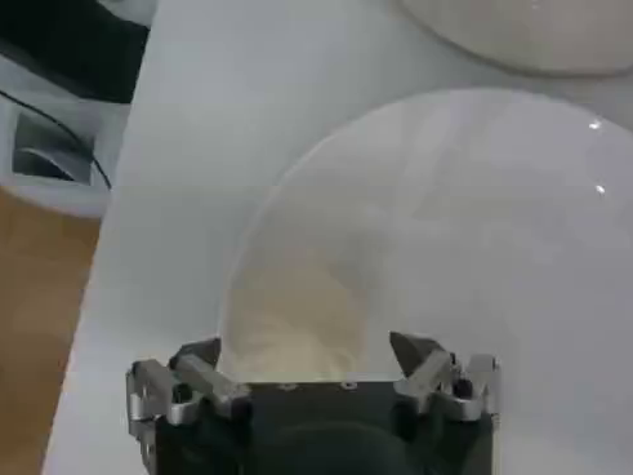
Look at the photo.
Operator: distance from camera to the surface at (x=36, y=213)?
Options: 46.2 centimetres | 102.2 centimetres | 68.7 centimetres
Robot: 102.2 centimetres
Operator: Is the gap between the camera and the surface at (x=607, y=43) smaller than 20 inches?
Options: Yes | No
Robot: Yes
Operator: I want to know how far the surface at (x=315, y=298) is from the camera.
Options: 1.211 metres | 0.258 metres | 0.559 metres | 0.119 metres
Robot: 0.258 metres
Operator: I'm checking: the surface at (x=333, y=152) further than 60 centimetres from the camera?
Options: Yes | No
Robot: No
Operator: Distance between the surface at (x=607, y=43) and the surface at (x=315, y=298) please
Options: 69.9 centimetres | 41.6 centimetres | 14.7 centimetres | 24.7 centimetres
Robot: 24.7 centimetres
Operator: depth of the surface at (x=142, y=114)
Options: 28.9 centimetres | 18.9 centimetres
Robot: 28.9 centimetres
